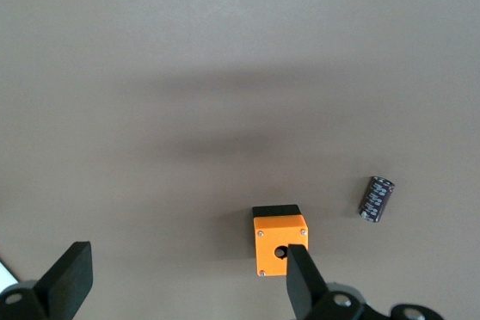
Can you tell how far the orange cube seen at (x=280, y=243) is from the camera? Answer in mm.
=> It's roughly 460 millimetres from the lens.
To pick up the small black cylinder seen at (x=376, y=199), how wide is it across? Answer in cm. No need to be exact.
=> About 3 centimetres, judging by the image.
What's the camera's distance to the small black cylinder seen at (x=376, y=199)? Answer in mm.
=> Close to 480 millimetres.
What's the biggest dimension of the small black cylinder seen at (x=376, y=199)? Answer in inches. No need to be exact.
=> Around 3 inches, longest side.
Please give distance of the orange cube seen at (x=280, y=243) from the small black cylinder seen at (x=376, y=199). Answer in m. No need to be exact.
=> Estimated: 0.15 metres.
